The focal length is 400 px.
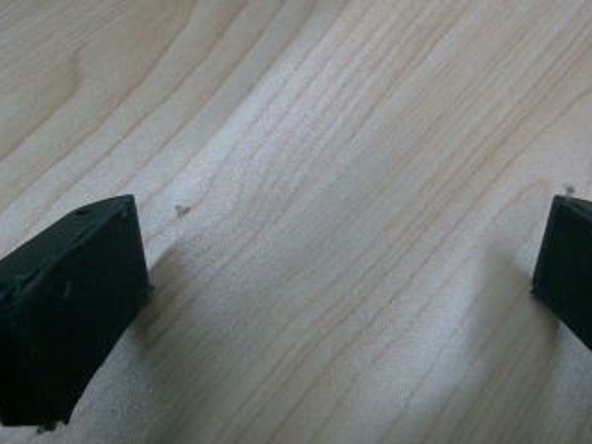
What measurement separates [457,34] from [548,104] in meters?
0.035

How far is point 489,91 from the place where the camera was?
0.114 metres

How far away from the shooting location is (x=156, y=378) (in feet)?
0.287

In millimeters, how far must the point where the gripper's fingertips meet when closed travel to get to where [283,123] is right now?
34

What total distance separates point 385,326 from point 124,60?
0.107 m

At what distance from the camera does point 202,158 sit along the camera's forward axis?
0.355ft

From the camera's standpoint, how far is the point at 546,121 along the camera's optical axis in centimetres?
10.9

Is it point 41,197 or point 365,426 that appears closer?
point 365,426

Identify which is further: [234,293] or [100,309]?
[234,293]

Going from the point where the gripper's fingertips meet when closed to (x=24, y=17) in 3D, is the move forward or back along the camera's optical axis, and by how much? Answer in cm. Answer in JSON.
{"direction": "forward", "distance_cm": 1.9}

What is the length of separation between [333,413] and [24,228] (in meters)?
0.087

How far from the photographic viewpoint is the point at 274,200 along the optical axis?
0.337 feet

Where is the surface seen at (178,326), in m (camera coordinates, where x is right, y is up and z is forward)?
(-0.026, -0.024, 0.091)

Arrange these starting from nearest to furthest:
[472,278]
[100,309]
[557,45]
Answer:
[100,309]
[472,278]
[557,45]

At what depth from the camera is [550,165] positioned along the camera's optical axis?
4.09 inches

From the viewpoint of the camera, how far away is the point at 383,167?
4.15 inches

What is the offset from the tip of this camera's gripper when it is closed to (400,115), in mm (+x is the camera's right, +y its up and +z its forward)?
(15, 32, 0)

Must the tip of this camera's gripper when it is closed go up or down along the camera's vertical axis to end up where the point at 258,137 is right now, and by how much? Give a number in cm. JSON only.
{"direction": "up", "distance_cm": 2.5}

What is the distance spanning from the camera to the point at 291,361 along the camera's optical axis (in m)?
0.088

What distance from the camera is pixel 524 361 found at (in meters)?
0.086

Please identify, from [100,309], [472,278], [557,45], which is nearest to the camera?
[100,309]

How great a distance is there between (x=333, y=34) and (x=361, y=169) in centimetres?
4.8

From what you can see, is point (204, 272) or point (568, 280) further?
point (204, 272)

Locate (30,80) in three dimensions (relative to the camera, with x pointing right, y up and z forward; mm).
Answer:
(-78, 42, 120)

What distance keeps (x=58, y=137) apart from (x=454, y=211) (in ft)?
0.354

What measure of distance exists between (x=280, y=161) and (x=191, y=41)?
5.2cm

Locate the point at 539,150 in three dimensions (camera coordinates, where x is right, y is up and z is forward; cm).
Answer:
(6.6, 1.9, 10.6)
